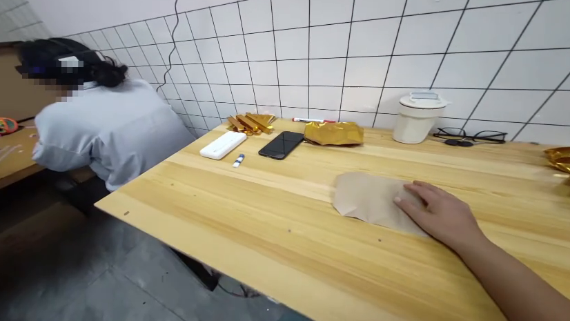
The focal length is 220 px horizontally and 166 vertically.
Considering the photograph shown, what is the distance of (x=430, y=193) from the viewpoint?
417mm

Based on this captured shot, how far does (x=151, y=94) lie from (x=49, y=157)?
41.6cm

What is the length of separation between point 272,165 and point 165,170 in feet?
0.94

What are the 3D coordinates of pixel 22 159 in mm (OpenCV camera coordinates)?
(-1040, 4, 729)

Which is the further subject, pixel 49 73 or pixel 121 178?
pixel 121 178

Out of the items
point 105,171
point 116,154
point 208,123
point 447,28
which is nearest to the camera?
point 447,28

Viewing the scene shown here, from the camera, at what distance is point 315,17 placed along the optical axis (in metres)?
0.50

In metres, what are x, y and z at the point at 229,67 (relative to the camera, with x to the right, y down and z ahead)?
(-0.190, -0.424, 0.693)

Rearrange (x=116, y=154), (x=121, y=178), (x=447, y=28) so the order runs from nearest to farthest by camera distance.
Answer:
(x=447, y=28) < (x=116, y=154) < (x=121, y=178)

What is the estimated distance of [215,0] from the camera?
52.5 cm

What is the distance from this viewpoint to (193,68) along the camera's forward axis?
74.0cm

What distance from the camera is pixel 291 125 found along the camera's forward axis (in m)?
0.72

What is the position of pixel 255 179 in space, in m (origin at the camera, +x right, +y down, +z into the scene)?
(-0.073, 0.057, 0.520)

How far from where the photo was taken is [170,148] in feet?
2.43

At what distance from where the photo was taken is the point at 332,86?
2.076 feet

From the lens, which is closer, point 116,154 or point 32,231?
point 116,154

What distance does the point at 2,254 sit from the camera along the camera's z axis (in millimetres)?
1029

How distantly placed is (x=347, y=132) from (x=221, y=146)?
1.176 ft

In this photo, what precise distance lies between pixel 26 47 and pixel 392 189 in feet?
3.23

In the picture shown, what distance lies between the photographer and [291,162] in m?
0.56

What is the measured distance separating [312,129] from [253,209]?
14.74 inches

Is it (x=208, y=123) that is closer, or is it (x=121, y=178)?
(x=121, y=178)

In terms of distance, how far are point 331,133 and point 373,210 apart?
29.8 centimetres
